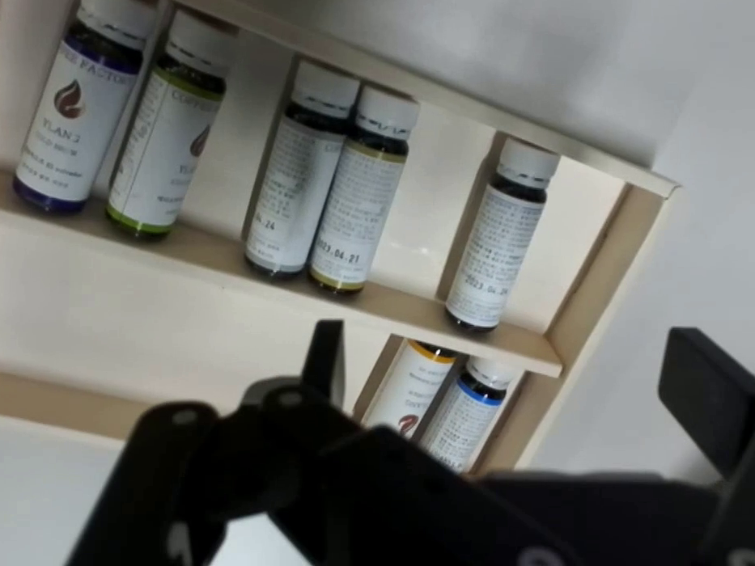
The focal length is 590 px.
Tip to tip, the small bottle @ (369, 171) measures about 3.0 in.
